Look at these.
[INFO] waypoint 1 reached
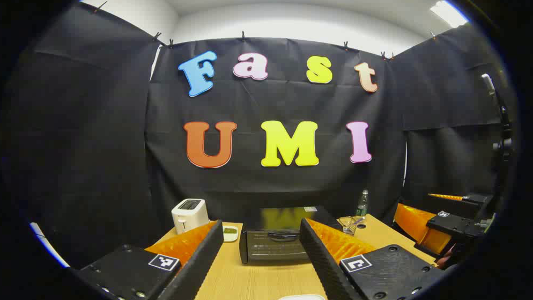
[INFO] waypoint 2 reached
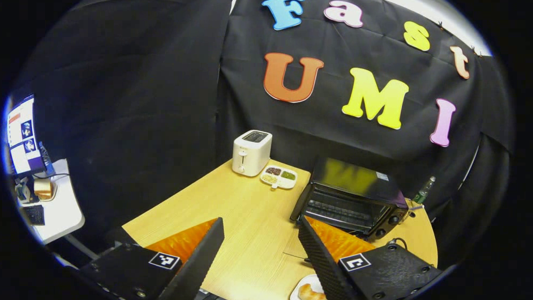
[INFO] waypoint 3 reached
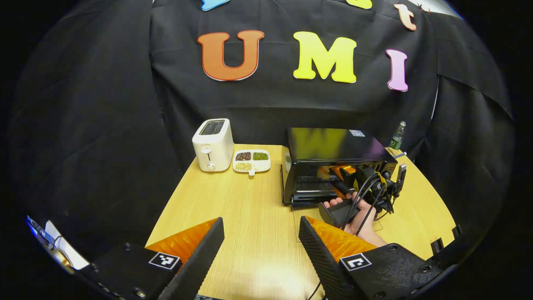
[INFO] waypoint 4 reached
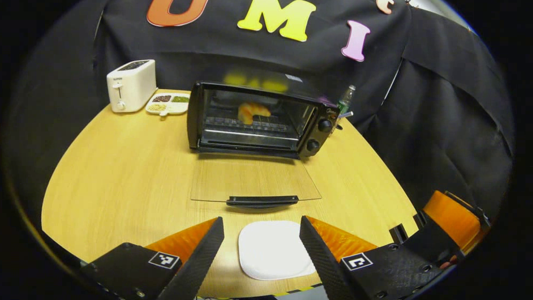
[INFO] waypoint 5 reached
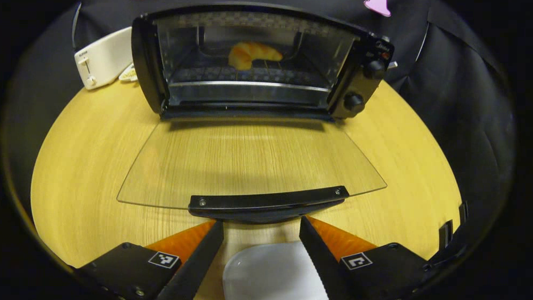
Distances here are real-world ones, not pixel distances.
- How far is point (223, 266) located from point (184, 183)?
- Point (184, 183) lies at a distance from point (223, 266) of about 4.3 inches.
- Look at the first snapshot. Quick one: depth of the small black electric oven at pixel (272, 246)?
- In camera coordinates, the small black electric oven at pixel (272, 246) has a depth of 17.9 inches.
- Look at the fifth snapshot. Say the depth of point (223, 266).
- The camera depth at point (223, 266) is 5.0 inches.
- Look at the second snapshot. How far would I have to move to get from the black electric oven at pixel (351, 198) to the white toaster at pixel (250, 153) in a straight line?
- Between the black electric oven at pixel (351, 198) and the white toaster at pixel (250, 153), the distance is 15.4 inches.
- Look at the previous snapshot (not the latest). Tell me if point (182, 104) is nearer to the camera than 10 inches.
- no
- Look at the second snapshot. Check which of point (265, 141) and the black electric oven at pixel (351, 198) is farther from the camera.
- From the camera's viewpoint, the farther of point (265, 141) and the black electric oven at pixel (351, 198) is point (265, 141).
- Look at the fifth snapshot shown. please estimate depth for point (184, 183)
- Looking through the camera, point (184, 183) is about 6.8 inches away.
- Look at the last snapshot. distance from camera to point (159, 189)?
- The range from the camera to point (159, 189) is 6.4 inches.
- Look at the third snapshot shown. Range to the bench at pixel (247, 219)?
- Relative to the camera, the bench at pixel (247, 219) sits at a depth of 17.1 inches.
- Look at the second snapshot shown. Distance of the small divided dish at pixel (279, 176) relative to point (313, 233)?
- As the crow flies, point (313, 233) to the small divided dish at pixel (279, 176) is 23.0 inches.
